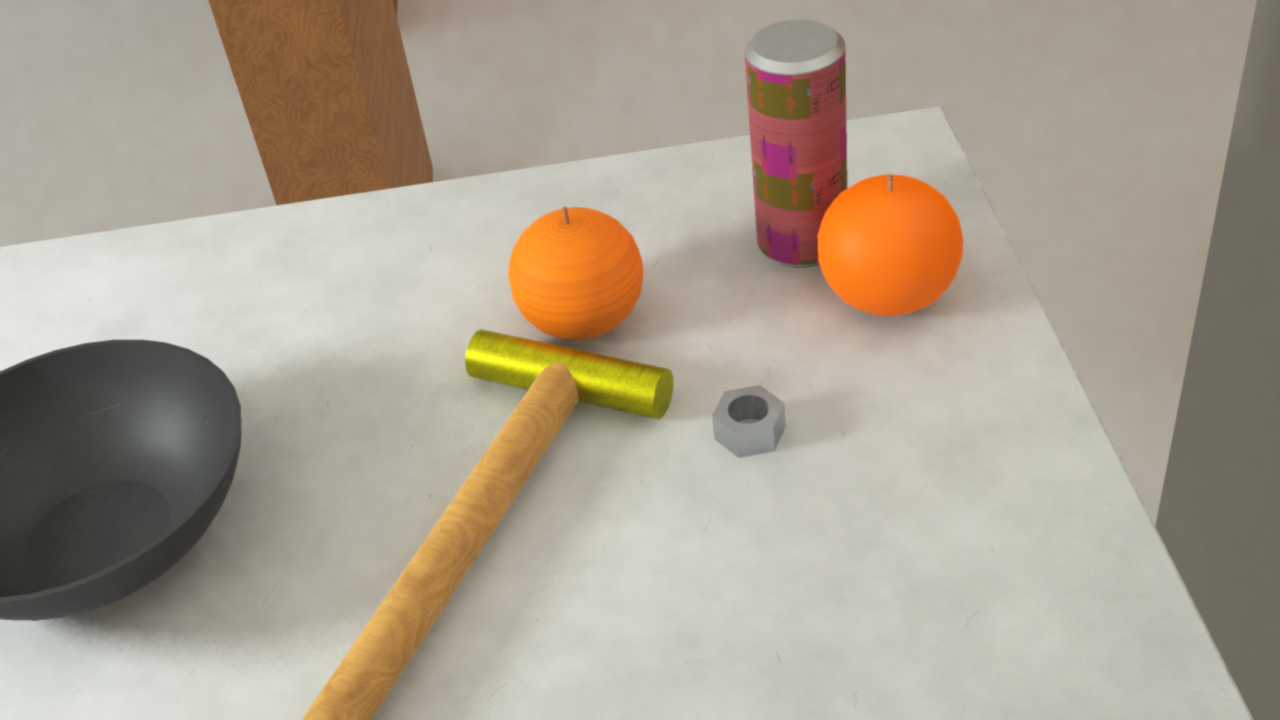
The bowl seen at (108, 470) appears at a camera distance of 29.8 inches.
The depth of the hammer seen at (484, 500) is 27.0 inches.
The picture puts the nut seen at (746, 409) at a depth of 29.0 inches.
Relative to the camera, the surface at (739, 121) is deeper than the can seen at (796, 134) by 72.7 inches.
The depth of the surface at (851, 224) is 29.6 inches.
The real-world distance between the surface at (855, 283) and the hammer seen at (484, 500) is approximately 8.9 inches.
